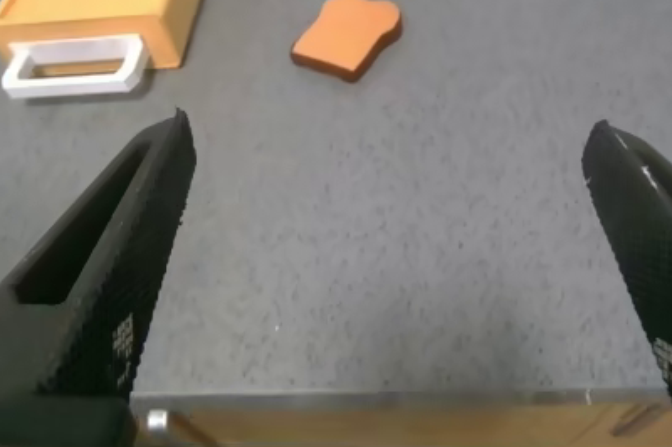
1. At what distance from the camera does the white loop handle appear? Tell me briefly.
Roughly 0.582 metres.
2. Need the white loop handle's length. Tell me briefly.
Around 0.150 metres, longest side.
